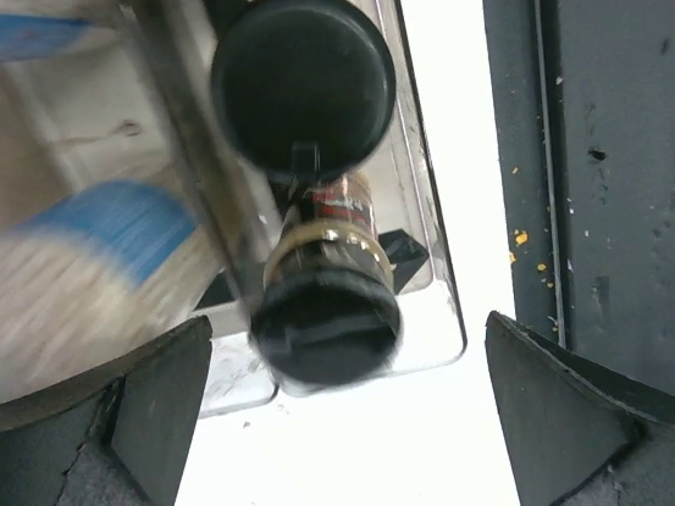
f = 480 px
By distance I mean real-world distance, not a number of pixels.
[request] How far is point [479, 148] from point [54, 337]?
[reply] around 17.8 centimetres
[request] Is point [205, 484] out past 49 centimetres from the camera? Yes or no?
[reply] no
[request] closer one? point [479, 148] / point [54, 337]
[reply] point [54, 337]
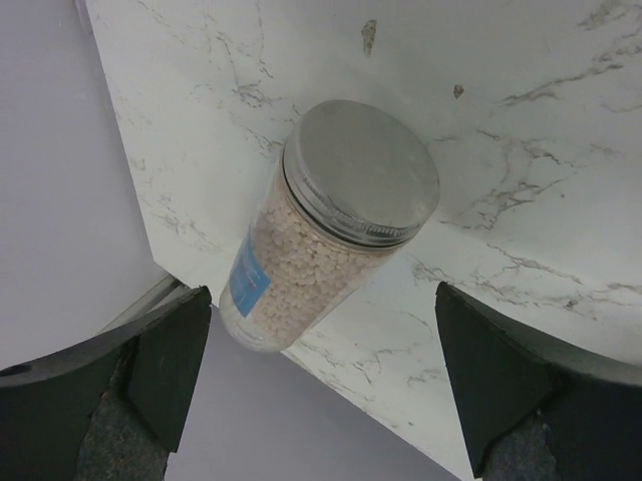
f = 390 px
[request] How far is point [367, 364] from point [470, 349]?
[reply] around 18.6 centimetres
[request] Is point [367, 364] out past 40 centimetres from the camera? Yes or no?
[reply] no
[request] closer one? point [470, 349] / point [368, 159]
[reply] point [470, 349]
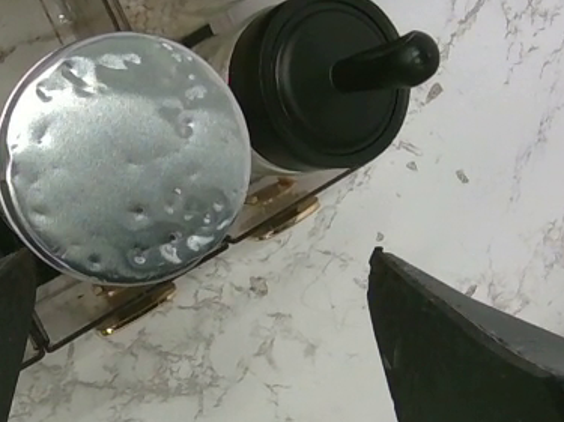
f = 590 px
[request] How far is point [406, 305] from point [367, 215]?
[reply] around 22.4 centimetres
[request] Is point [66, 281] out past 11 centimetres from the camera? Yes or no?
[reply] yes
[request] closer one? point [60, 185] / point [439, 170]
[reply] point [60, 185]
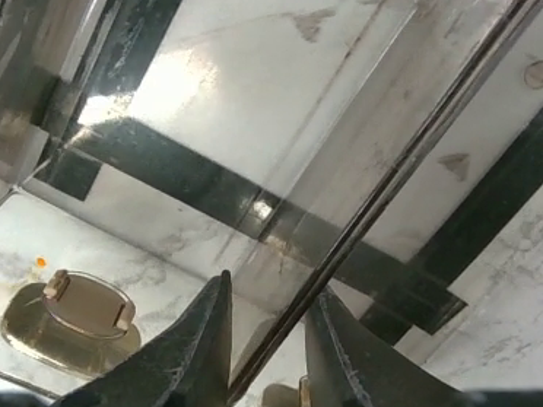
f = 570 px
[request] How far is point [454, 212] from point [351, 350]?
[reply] around 10.0 centimetres
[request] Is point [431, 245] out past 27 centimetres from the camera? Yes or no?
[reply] no
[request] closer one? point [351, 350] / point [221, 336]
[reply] point [351, 350]
